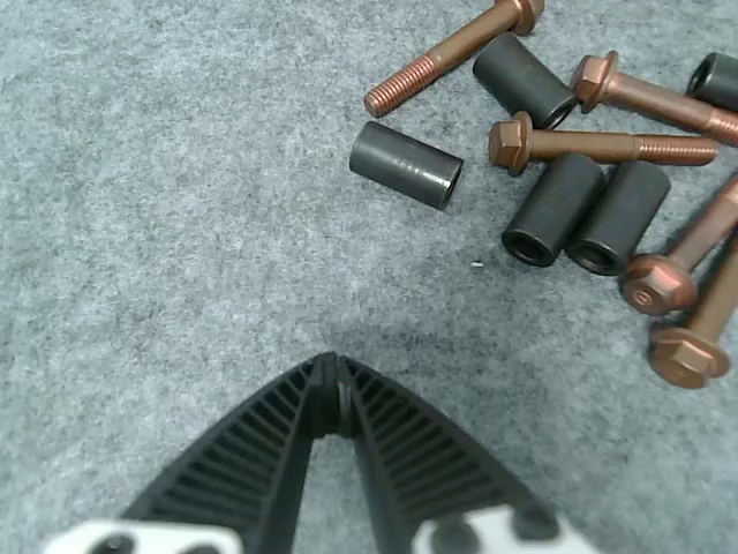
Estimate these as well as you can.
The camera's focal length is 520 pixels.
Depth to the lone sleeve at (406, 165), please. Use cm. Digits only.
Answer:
16.4
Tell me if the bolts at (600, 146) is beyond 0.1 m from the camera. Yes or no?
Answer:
yes
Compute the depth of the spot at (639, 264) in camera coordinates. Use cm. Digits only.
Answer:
15.4
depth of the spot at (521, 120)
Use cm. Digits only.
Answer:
16.6
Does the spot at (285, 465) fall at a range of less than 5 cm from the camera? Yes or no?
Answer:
no
